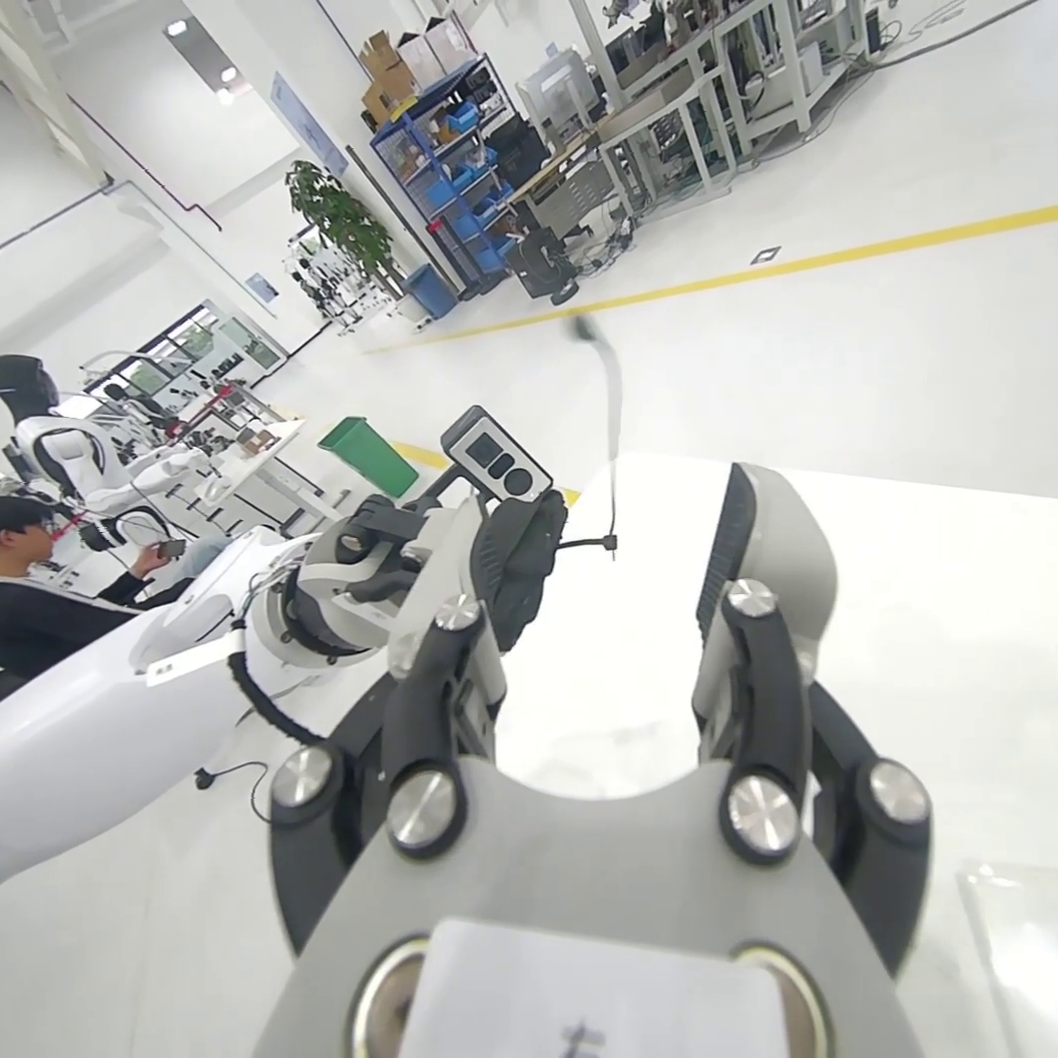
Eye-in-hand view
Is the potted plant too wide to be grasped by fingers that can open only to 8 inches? Yes
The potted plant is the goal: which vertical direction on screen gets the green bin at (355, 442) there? Up
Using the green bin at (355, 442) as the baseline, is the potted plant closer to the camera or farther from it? Farther
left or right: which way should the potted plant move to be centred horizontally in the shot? Right
